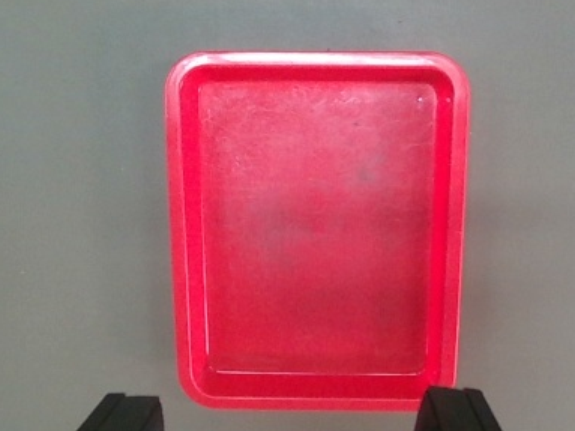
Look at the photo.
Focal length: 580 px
The red tray width?

The red tray: about 263 millimeters.

Where along the depth axis is the red tray, counting from the camera?

The red tray sits about 543 millimeters away.

